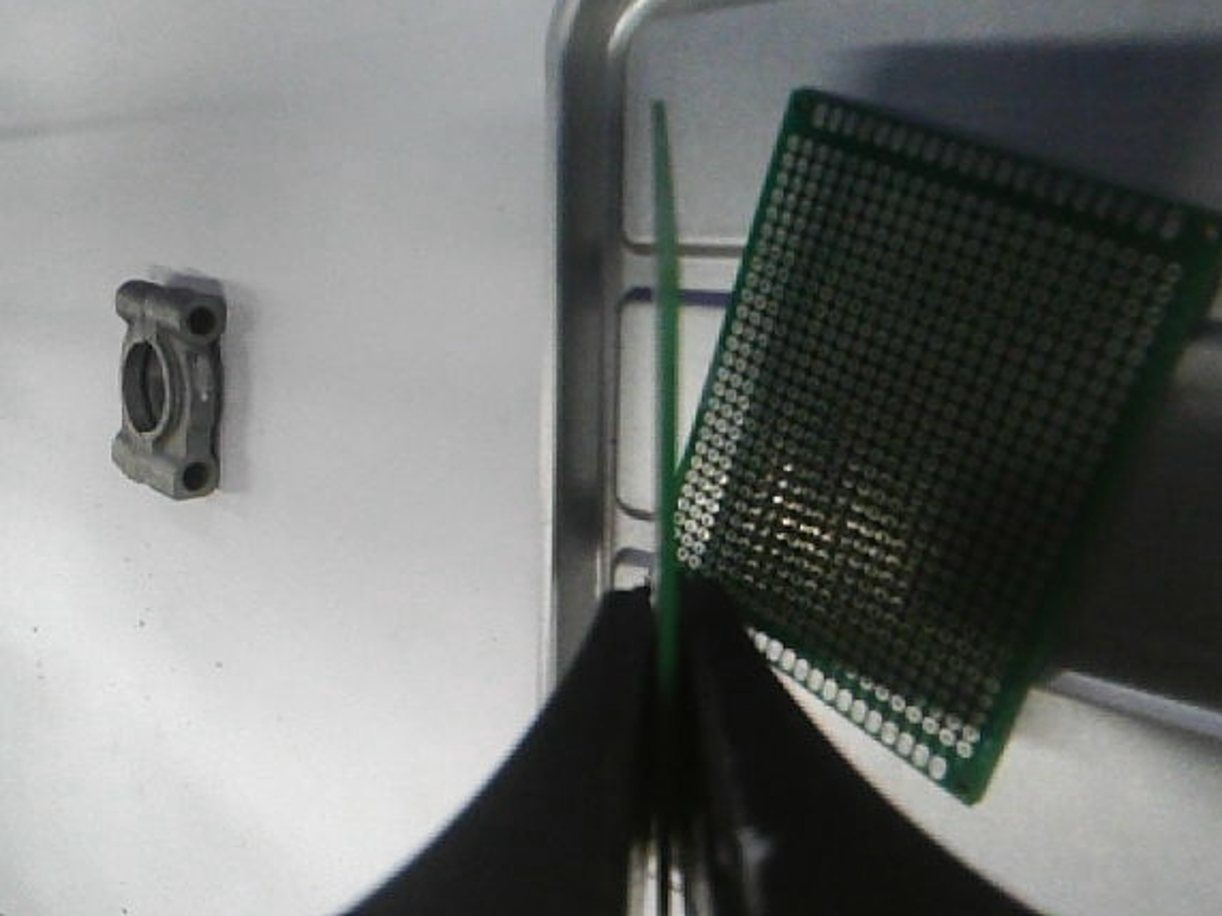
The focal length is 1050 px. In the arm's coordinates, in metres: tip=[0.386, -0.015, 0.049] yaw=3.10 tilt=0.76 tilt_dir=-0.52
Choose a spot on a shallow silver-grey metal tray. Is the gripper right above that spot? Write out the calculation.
Shallow silver-grey metal tray: pixel (1137, 37)
Spot straight below the gripper: (861, 593)
Error right in the picture ~ 0.037 m
Error up in the picture ~ 0.070 m
Picture right, in the arm's axes = (cos(yaw), sin(yaw)) = (cos(3.10), sin(3.10)) = (-0.999, 0.042)
Picture up, in the arm's axes = (-sin(yaw), cos(yaw)) = (-0.042, -0.999)
Move = error right * picture right + error up * picture up = 0.037 * (-0.999, 0.042) + 0.070 * (-0.042, -0.999) = (-0.040, -0.068) m
Goal = tip + move = (0.386, -0.015) + (-0.040, -0.068) = (0.346, -0.083) m
Distance to move = sqrt((-0.040)**2 + (-0.068)**2) = 0.079 m
Lined up (within 0.02 m)? 0.079 >= 0.02, so no
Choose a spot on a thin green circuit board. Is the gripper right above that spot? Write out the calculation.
Thin green circuit board: pixel (961, 317)
Spot straight below the gripper: (861, 593)
Error right in the picture ~ 0.016 m
Error up in the picture ~ 0.039 m
Picture right, in the arm's axes = (cos(yaw), sin(yaw)) = (cos(3.10), sin(3.10)) = (-0.999, 0.042)
Picture up, in the arm's axes = (-sin(yaw), cos(yaw)) = (-0.042, -0.999)
Move = error right * picture right + error up * picture up = 0.016 * (-0.999, 0.042) + 0.039 * (-0.042, -0.999) = (-0.018, -0.038) m
Goal = tip + move = (0.386, -0.015) + (-0.018, -0.038) = (0.368, -0.053) m
Distance to move = sqrt((-0.018)**2 + (-0.038)**2) = 0.042 m
Lined up (within 0.02 m)? 0.042 >= 0.02, so no
